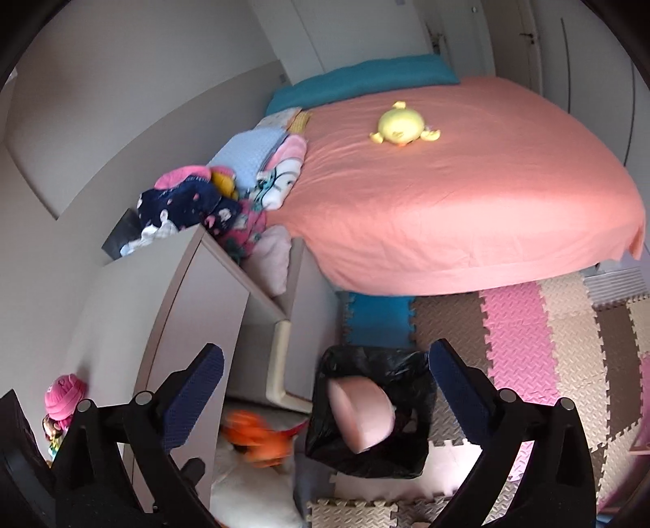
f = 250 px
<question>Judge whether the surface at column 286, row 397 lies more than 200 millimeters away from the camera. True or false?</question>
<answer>true</answer>
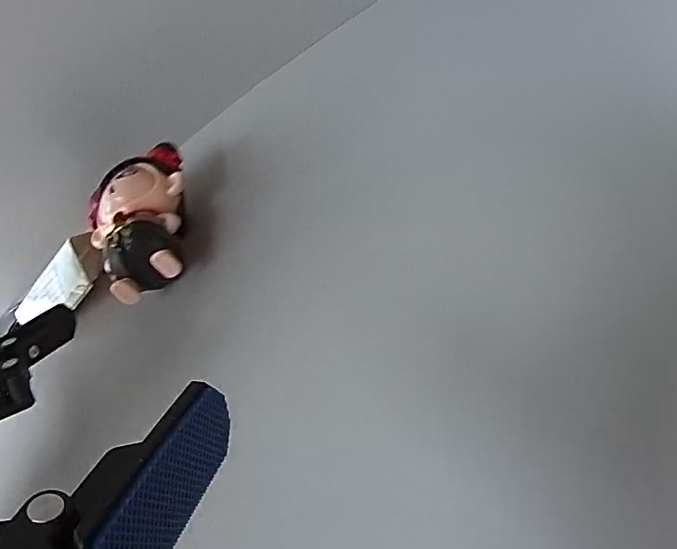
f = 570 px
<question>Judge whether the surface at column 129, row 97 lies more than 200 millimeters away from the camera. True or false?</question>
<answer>true</answer>
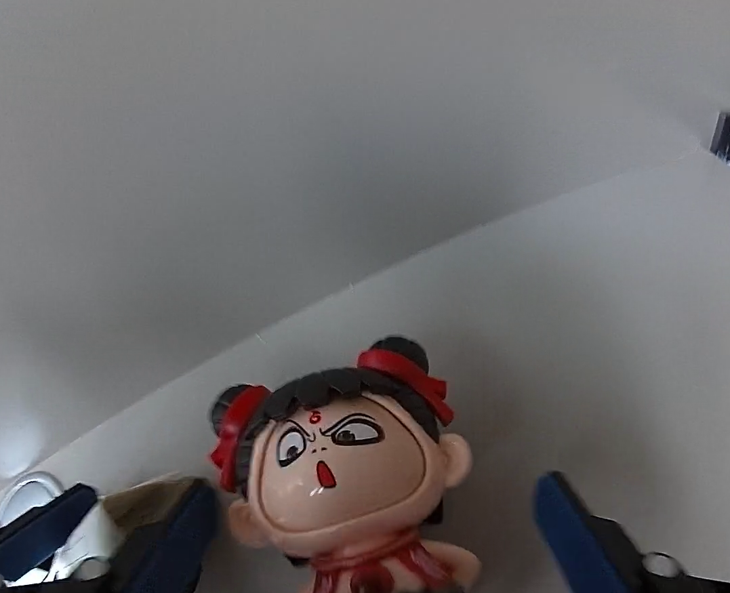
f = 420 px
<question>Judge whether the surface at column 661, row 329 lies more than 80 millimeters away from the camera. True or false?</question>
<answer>true</answer>
